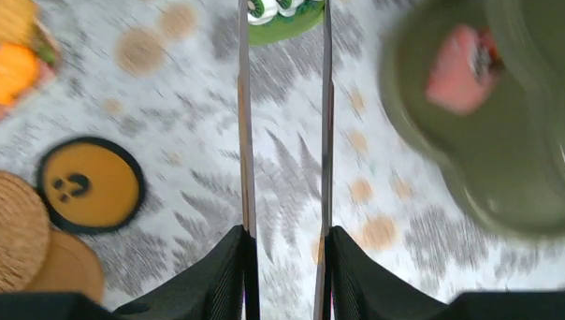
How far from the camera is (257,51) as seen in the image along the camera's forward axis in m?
0.349

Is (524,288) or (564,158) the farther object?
(524,288)

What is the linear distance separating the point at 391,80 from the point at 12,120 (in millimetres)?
314

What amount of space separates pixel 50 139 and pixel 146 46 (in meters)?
0.110

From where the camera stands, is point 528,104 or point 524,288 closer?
point 528,104

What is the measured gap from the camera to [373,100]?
0.350 metres

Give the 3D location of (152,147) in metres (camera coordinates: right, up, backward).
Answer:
(-0.108, 0.010, -0.340)

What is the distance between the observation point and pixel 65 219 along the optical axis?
331 mm

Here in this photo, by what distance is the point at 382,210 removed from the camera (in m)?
0.345

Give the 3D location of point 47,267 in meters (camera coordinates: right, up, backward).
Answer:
(-0.188, -0.086, -0.322)

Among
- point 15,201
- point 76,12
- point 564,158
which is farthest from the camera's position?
point 76,12

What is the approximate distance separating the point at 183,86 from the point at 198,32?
0.157ft

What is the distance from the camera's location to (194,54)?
0.346 metres

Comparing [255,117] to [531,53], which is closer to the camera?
[531,53]

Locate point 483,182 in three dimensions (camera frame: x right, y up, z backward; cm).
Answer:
(17.4, -2.0, -34.1)

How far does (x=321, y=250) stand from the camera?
0.338 m

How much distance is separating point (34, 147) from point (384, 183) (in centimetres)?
29.4

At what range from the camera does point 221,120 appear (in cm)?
34.4

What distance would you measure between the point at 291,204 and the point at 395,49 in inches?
6.17

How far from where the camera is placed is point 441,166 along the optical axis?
13.58 inches

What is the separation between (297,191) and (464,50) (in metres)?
0.172

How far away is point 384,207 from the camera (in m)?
0.345

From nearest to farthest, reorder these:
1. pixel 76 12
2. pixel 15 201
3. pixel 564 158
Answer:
pixel 564 158 → pixel 15 201 → pixel 76 12
